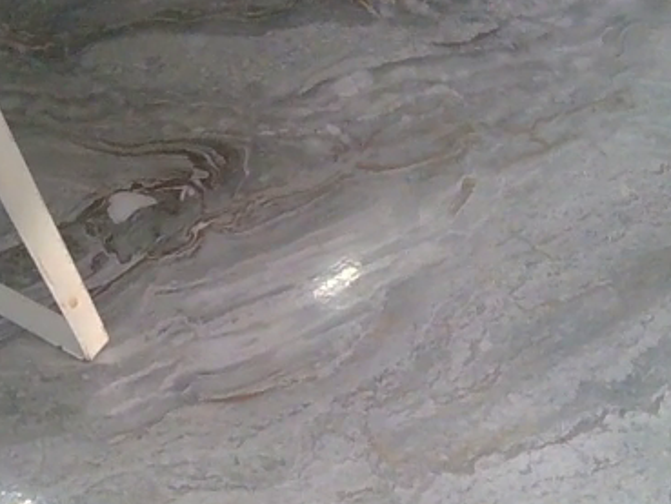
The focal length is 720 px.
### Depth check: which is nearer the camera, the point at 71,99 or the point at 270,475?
point at 270,475

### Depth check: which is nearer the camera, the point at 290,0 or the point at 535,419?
point at 535,419

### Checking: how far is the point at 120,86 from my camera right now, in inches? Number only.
14.7

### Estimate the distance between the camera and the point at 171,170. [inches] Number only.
13.1

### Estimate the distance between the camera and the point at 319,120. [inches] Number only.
14.0

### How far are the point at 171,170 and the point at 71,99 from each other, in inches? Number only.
3.2

